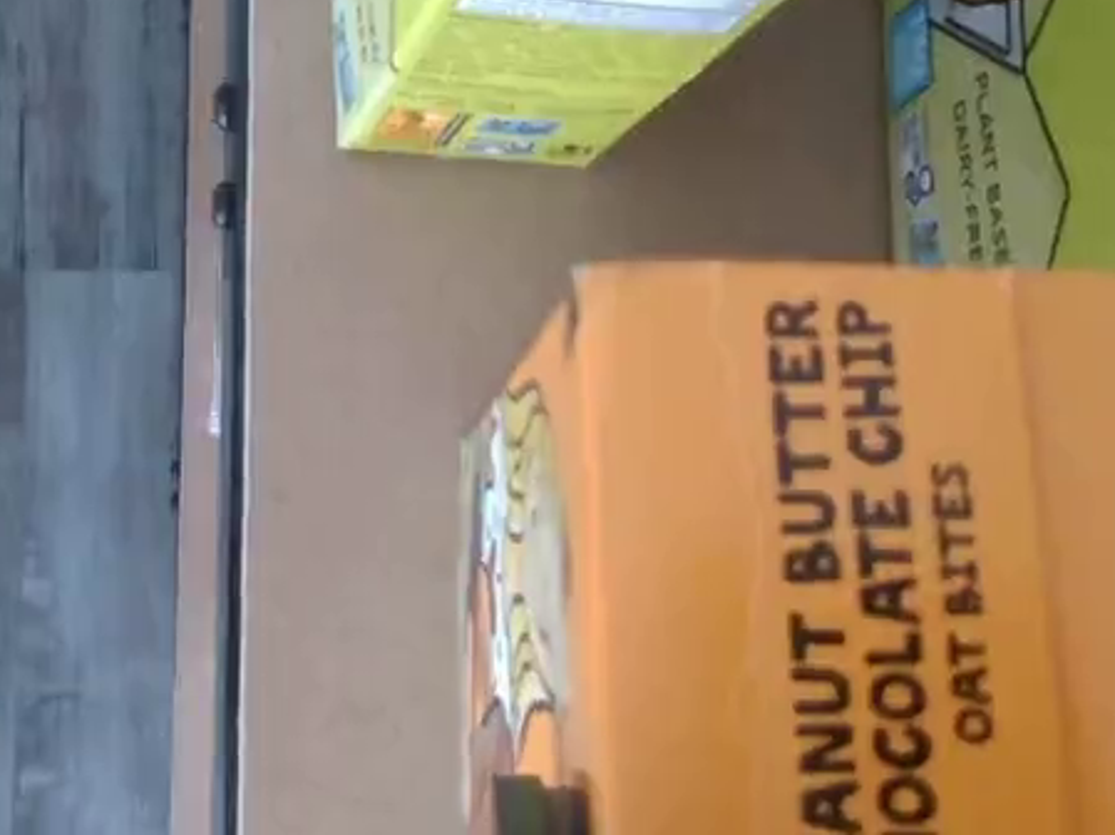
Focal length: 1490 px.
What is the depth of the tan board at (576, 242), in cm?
28.8
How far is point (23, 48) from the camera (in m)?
1.01
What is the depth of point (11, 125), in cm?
100.1
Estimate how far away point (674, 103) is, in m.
0.29
